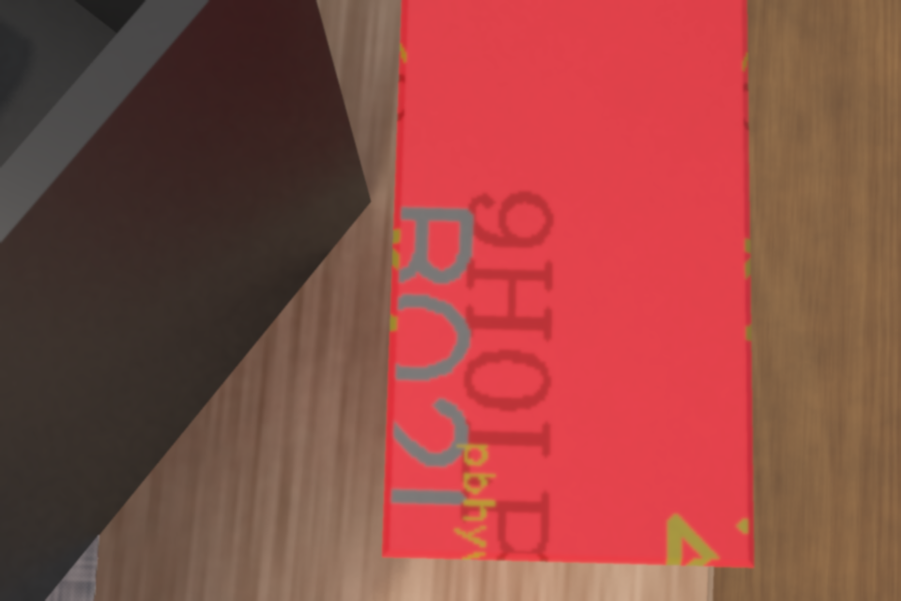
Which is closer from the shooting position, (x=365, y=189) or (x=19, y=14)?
(x=365, y=189)

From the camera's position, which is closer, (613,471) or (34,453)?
(613,471)

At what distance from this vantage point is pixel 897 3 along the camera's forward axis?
1044 mm

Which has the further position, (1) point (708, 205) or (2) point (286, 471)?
(2) point (286, 471)

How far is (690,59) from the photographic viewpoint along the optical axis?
0.436 feet

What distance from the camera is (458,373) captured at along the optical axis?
0.127 meters

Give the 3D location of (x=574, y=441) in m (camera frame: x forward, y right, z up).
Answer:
(0.126, 0.013, -0.015)

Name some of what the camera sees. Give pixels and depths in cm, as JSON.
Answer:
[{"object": "box", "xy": [572, 285], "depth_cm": 12.9}]

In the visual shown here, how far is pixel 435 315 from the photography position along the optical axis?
0.128m

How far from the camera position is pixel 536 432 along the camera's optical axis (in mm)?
126

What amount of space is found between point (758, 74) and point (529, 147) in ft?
3.135

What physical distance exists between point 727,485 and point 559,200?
0.115 ft

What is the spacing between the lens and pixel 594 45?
0.437 ft

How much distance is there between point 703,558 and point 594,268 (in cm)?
3.2

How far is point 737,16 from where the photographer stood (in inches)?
5.26

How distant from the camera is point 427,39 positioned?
133 millimetres

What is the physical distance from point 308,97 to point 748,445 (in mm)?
127

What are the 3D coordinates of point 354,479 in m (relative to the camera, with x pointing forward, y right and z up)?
(0.320, -0.026, -0.048)
